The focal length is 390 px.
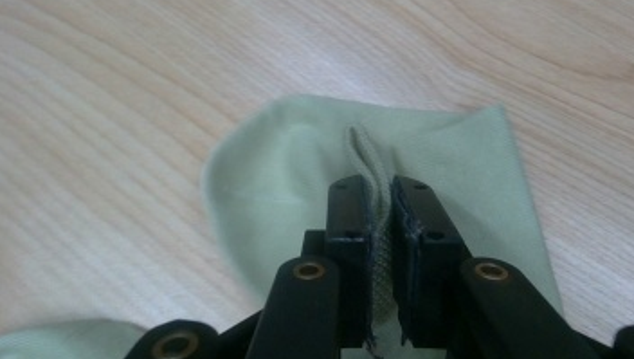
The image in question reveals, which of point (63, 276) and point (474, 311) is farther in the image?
point (63, 276)

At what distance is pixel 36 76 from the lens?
0.164m

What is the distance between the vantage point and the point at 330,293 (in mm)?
65

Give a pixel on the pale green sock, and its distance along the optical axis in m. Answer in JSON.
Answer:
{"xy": [299, 166], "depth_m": 0.123}

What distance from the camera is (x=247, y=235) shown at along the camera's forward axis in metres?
0.124

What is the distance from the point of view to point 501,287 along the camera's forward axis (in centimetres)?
6.5

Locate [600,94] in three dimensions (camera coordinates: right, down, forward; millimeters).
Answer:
(100, -30, 133)

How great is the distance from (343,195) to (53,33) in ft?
0.503

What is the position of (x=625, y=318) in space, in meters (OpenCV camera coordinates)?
(0.092, 0.041, 0.110)

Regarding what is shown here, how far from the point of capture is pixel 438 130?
12.1 cm

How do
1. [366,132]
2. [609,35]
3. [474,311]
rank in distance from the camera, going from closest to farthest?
[474,311], [366,132], [609,35]

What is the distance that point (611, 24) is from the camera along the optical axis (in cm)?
14.1

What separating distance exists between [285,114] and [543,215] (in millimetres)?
93

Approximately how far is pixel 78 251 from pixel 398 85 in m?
0.127

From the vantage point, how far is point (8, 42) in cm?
17.1

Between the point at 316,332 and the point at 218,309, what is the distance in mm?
78

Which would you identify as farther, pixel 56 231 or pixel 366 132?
pixel 56 231

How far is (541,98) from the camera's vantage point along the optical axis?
0.135 metres
